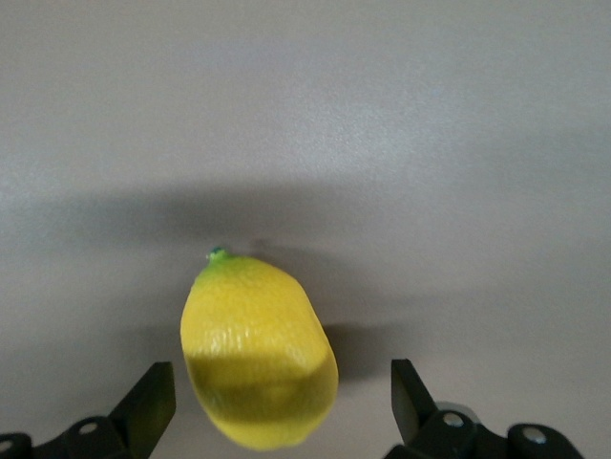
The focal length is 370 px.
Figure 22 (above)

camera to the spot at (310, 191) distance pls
18.4 cm.
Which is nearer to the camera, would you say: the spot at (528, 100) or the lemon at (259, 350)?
The lemon at (259, 350).
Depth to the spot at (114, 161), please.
18.1 cm.
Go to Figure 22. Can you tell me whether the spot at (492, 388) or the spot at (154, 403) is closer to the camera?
The spot at (154, 403).
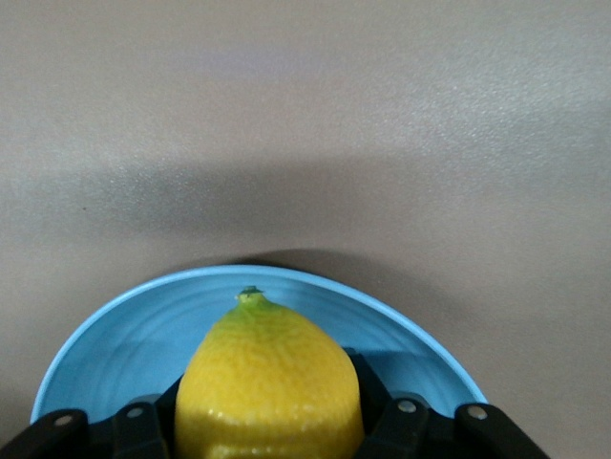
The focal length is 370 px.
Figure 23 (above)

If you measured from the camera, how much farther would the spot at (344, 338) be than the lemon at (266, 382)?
5.0 cm.
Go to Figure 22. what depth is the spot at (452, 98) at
17.8 cm.
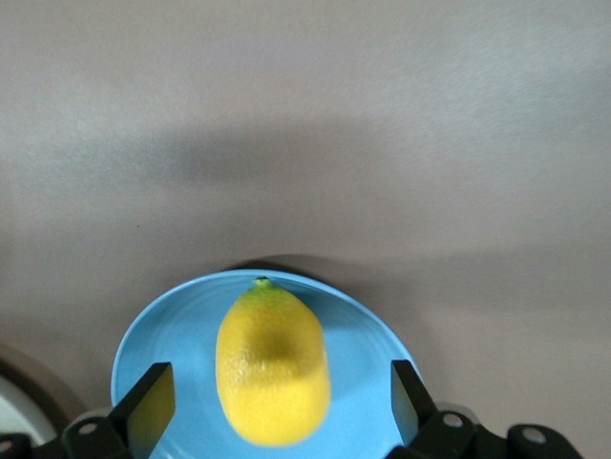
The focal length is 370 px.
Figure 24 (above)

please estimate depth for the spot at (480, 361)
23.0 cm.
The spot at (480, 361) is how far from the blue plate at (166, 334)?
20.0 cm.
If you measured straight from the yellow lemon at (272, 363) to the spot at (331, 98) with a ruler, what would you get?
14.2 cm.
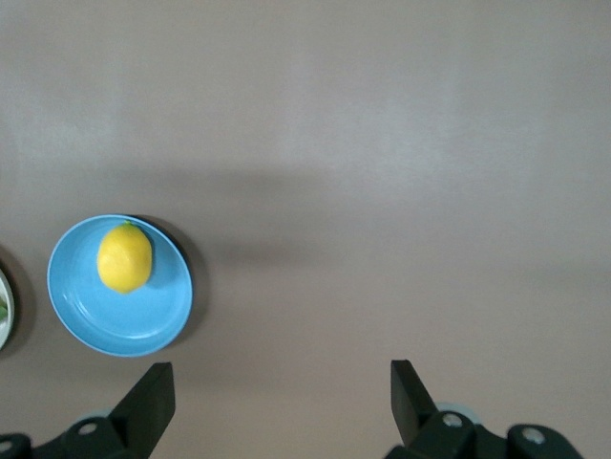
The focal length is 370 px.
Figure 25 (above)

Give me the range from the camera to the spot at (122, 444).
9.9 cm.
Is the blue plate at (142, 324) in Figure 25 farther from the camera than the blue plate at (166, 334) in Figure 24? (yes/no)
Yes.
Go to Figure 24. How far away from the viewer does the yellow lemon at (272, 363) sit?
17.9 cm.
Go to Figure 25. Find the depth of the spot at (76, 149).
49.3 cm.
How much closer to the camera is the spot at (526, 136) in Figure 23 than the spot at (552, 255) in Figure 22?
5.1 cm.
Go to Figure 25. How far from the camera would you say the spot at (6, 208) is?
51.3 cm.
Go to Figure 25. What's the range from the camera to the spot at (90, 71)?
47.5 cm.
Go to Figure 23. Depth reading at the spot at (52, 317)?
17.9 cm.
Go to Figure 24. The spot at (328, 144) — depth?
20.7 cm.
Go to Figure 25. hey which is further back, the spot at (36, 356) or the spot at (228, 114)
The spot at (36, 356).
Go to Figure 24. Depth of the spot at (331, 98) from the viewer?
20.0 cm.
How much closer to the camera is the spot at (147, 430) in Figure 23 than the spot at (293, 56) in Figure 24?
9.9 cm.
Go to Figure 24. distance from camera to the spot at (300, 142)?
20.9 cm.
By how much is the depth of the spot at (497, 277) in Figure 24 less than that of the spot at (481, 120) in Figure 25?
24.2 cm.
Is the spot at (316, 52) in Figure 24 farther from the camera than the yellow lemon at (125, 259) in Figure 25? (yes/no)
No.
